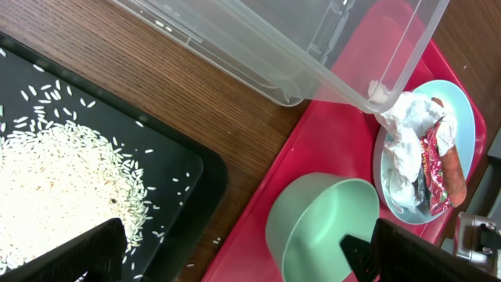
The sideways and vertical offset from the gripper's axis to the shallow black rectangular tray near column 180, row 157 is 6.0 cm left and 3.5 cm down.
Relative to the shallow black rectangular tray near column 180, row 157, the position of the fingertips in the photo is lower.
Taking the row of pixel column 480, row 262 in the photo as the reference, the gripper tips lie above it.
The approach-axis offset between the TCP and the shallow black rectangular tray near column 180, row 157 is 11.8 cm.
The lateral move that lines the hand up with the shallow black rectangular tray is 6.0 cm left.
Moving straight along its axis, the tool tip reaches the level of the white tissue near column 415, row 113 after 18.7 cm.
